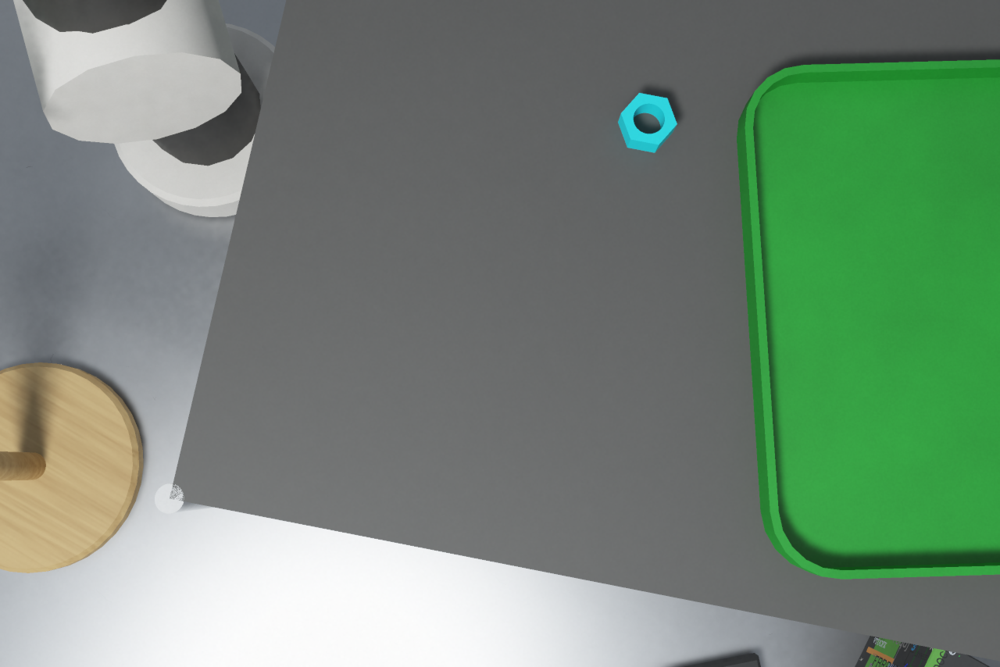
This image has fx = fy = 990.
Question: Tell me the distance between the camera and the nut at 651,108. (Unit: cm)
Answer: Roughly 39.0 cm.

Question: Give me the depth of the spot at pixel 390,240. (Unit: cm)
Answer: Roughly 38.9 cm.

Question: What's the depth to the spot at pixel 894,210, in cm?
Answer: Its depth is about 38.8 cm.

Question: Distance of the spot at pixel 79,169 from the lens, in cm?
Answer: Roughly 68.0 cm from the viewpoint.

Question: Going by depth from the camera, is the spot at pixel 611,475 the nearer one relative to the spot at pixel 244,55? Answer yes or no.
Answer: yes

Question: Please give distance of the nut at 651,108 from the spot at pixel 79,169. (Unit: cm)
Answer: About 45.5 cm apart.

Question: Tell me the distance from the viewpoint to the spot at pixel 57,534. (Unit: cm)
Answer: 63.3 cm.

